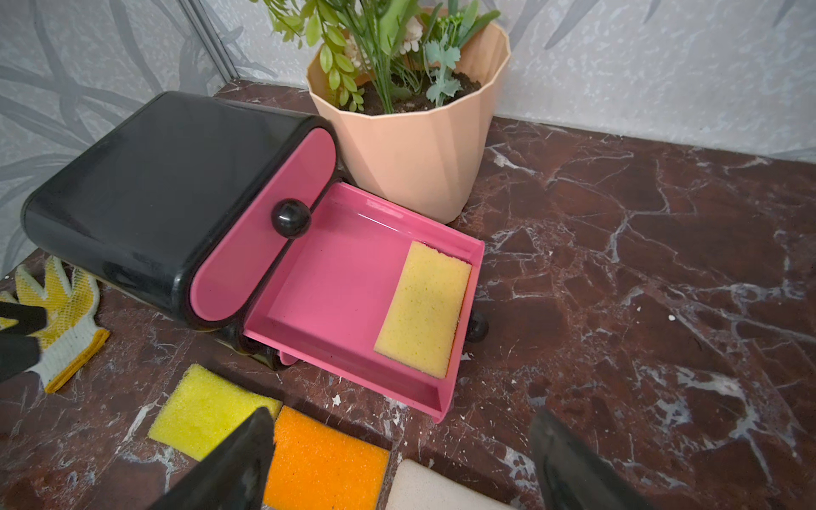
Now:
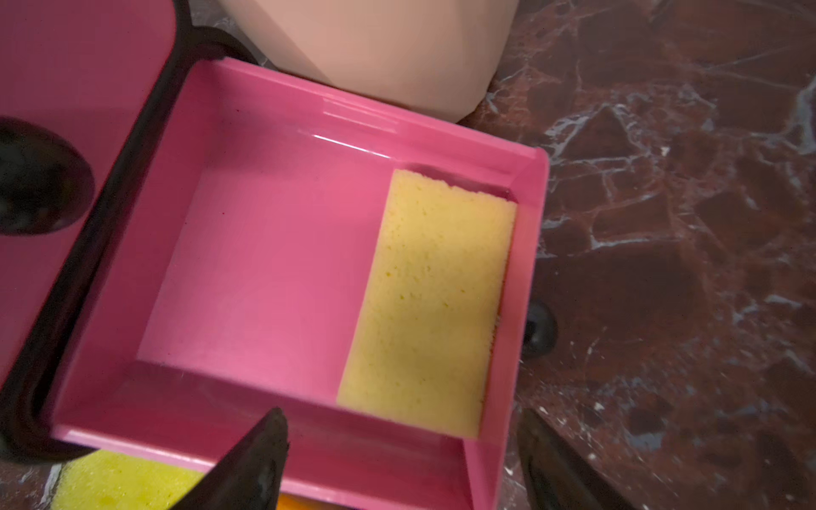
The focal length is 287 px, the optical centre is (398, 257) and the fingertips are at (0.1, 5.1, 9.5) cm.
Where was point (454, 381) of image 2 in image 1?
[435, 346]
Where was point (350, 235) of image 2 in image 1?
[386, 270]
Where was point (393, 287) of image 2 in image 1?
[407, 295]
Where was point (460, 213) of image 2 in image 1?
[443, 265]
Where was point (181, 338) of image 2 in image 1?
[291, 309]
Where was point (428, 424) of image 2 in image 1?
[420, 365]
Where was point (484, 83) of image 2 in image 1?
[459, 207]
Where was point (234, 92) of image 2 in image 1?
[337, 195]
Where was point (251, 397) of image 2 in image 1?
[324, 345]
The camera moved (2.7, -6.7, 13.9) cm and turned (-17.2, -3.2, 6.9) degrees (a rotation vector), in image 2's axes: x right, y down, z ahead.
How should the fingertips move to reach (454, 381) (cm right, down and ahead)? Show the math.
Match in image 1: (435, 346)
Lens distortion: small
Corrected for the turn = (435, 346) rotated by (17.2, 3.2, -6.9) degrees = (455, 252)
Shift in y = 252 − 381 = -129 px
Pixels from centre = 252 − 257 = -5 px
Depth = (focal length × move down − pixels from centre × move ahead) / shift = (287 × (-6.7) − (-5) × 13.9) / (-129) = (-1922.9 − (-69.5)) / (-129) = -1853.4 / (-129) = 14.4 cm
Right of the camera ≈ 2.8 cm
Down from the camera ≈ 5.7 cm
From the fingertips = (right, down, depth) − fingertips = (2.8, 5.7, 14.4) − (0.1, 5.1, 9.5) = (2.7, 0.6, 4.9) cm
Between the fingers? no
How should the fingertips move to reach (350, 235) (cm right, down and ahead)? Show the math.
Match in image 1: (386, 270)
Lens distortion: small
Corrected for the turn = (386, 270) rotated by (17.2, 3.2, -6.9) degrees = (398, 183)
Shift in y = 183 − 235 = -52 px
Pixels from centre = 183 − 257 = -74 px
Depth = (focal length × move down − pixels from centre × move ahead) / shift = (287 × (-6.7) − (-74) × 13.9) / (-52) = (-1922.9 − (-1028.6)) / (-52) = -894.3 / (-52) = 17.2 cm
Right of the camera = (x − centre x) × depth / focal length = (350 − 398) × 17.2 / 287 = -2.9 cm
Down from the camera = (y − centre y) × depth / focal length = (235 − 257) × 17.2 / 287 = -1.3 cm
From the fingertips = (right, down, depth) − fingertips = (-2.9, -1.3, 17.2) − (0.1, 5.1, 9.5) = (-3.0, -6.4, 7.7) cm
Between the fingers? no
